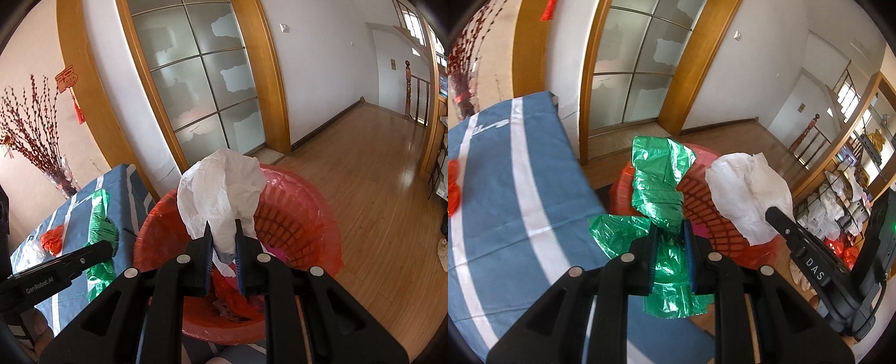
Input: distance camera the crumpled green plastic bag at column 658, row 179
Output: ~0.120 m.
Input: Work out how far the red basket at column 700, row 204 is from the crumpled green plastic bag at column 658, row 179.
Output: ~0.325 m.
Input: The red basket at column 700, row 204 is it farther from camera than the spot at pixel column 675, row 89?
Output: No.
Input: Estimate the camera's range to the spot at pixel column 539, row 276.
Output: ~0.107 m.
